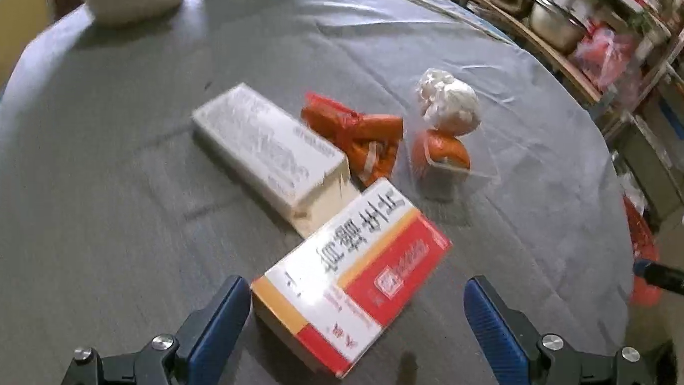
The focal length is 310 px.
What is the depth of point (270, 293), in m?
0.103
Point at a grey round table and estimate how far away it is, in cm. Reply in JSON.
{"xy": [106, 234], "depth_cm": 13.3}
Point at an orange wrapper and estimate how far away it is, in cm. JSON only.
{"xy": [361, 137], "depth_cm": 19.5}
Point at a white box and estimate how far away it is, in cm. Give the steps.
Pixel: (268, 144)
Edge pixels: (246, 184), (302, 123)
Apparent span = √((302 − 246)² + (184 − 123)²) = 83 px
True span ≈ 5.0 cm
Distance = focal length × true span / apparent span = 310 × 5.0 / 83 = 18.7 cm
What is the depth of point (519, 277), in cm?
19.4
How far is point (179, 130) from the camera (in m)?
0.187
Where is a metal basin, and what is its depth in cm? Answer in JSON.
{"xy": [557, 26], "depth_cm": 68.0}
